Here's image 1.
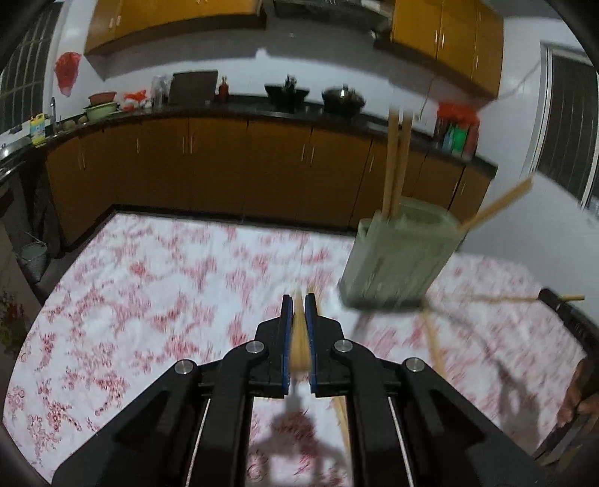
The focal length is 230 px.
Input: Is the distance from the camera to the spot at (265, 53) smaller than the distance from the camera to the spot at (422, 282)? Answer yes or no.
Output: No
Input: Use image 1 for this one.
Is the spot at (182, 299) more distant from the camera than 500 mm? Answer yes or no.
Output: No
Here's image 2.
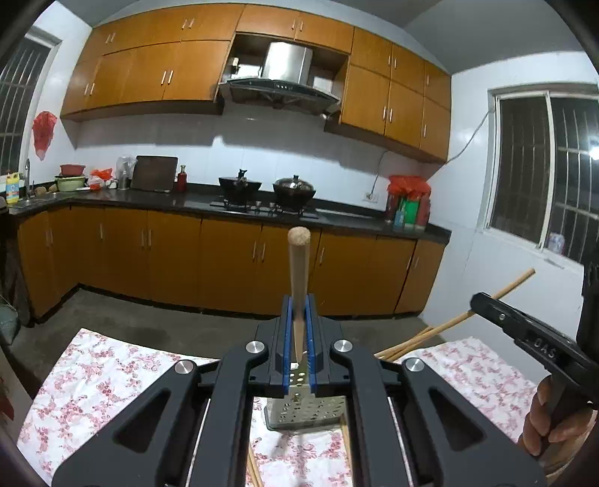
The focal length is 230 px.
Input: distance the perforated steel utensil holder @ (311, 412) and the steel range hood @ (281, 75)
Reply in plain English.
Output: Between the perforated steel utensil holder @ (311, 412) and the steel range hood @ (281, 75), the distance is 1836 mm.
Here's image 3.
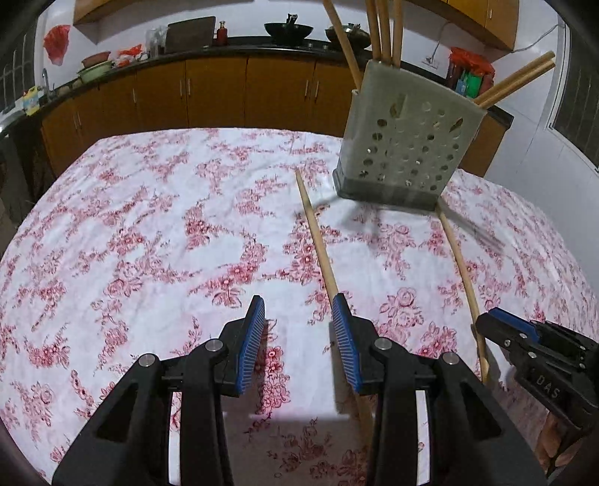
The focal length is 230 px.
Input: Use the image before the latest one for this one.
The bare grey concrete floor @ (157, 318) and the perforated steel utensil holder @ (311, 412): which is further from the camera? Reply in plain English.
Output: Of the pair the bare grey concrete floor @ (157, 318) and the perforated steel utensil holder @ (311, 412), the one farther out is the bare grey concrete floor.
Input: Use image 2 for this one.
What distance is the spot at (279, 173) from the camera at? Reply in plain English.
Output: Looking through the camera, the spot at (279, 173) is about 1861 mm away.
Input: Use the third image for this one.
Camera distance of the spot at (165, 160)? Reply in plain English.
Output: Along the camera's viewing axis, the spot at (165, 160) is 251 mm out.
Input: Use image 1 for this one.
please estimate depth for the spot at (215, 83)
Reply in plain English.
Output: The spot at (215, 83) has a depth from the camera of 1417 mm.
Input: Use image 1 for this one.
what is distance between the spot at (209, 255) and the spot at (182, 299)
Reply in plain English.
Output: Going straight from the spot at (209, 255) to the spot at (182, 299) covers 94 mm.
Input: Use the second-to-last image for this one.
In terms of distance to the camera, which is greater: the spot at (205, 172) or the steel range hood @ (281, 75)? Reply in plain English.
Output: Between the spot at (205, 172) and the steel range hood @ (281, 75), the more distant from the lens is the spot at (205, 172).
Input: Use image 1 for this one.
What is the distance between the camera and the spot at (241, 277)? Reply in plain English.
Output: The spot at (241, 277) appears at a camera distance of 320 mm.
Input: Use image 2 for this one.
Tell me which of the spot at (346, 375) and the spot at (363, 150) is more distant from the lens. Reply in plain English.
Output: Of the spot at (346, 375) and the spot at (363, 150), the one farther from the camera is the spot at (363, 150).
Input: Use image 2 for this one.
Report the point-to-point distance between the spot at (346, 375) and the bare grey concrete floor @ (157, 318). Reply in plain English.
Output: From the spot at (346, 375) to the bare grey concrete floor @ (157, 318) it is 1658 mm.
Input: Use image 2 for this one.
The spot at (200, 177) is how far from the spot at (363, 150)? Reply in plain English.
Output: The 3D distance between the spot at (363, 150) and the spot at (200, 177) comes to 1442 mm.
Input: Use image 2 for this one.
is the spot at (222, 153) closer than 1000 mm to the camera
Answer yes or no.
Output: No
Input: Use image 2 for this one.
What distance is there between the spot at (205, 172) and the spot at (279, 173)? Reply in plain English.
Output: A straight line from the spot at (205, 172) to the spot at (279, 173) would be 625 mm long.
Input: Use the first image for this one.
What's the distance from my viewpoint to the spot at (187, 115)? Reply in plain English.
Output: Seen from the camera, the spot at (187, 115) lies at a depth of 1122 mm.
